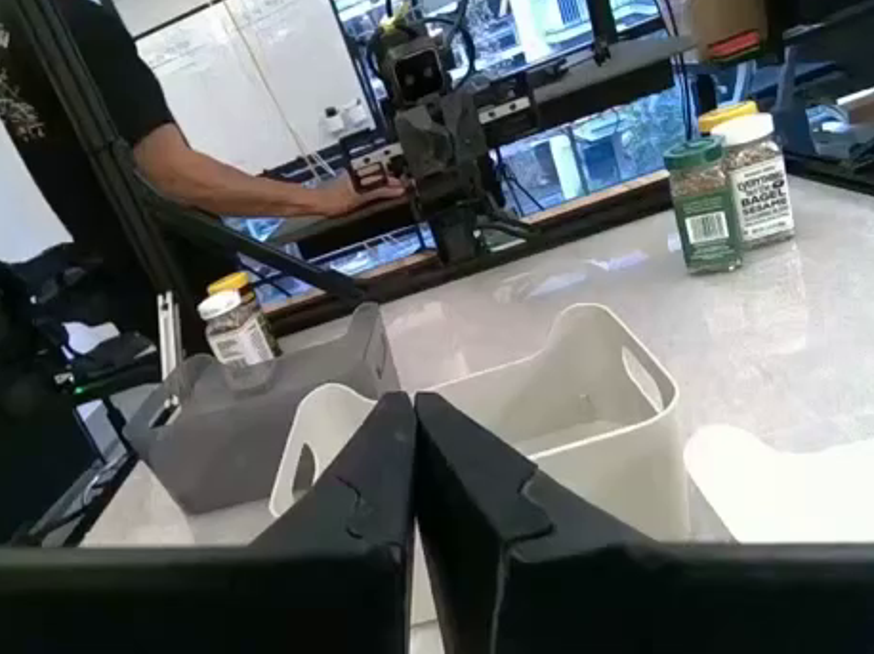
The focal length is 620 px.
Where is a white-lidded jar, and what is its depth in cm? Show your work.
Location: (756, 170)
Edge pixels: (740, 117), (771, 241)
Apparent size = √((771 - 740)² + (241 - 117)²) = 128 px
True size ≈ 11.0 cm
Distance = focal length · true size / apparent size = 620 · 11.0 / 128 = 53.3 cm
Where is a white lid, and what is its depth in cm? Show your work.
Location: (749, 128)
Edge pixels: (717, 136), (774, 122)
Apparent size = √((774 - 717)² + (136 - 122)²) = 59 px
True size ≈ 4.7 cm
Distance = focal length · true size / apparent size = 620 · 4.7 / 59 = 49.4 cm
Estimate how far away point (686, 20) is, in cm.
216.5
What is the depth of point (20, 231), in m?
2.802
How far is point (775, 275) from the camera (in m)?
0.487
